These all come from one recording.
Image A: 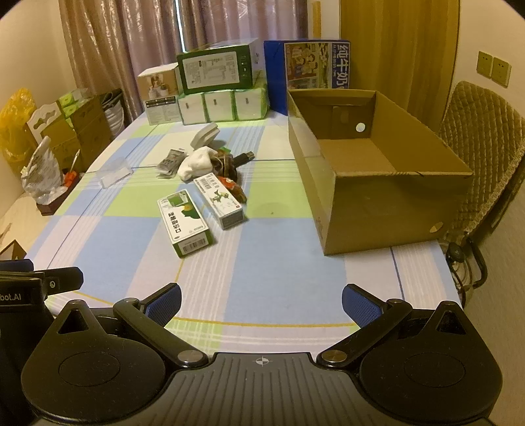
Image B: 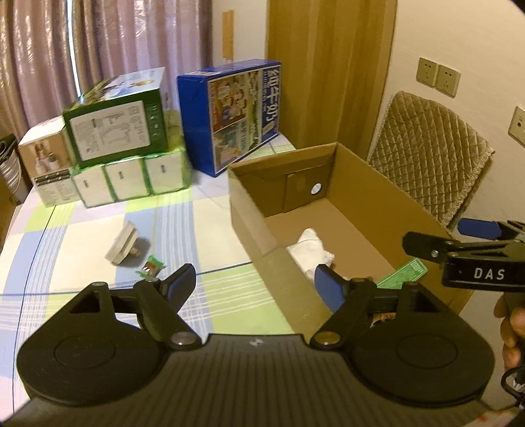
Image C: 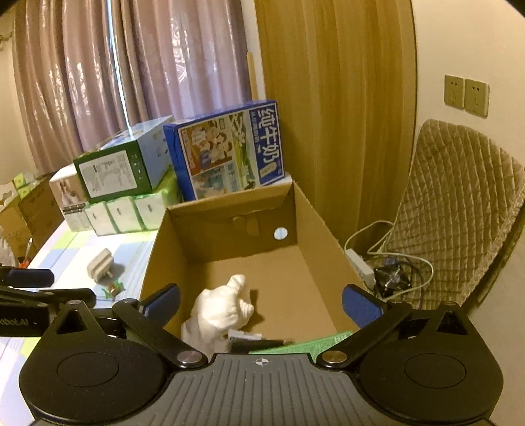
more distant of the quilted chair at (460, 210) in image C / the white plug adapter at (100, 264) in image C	quilted chair
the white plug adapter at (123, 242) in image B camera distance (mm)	332
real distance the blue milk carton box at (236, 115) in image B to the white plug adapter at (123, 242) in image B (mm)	356
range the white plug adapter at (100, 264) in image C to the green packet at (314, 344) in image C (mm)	412
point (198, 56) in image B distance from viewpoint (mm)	1177
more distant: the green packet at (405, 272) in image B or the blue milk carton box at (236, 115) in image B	blue milk carton box
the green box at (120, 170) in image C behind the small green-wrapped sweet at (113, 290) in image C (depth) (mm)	97
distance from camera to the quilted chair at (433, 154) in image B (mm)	605
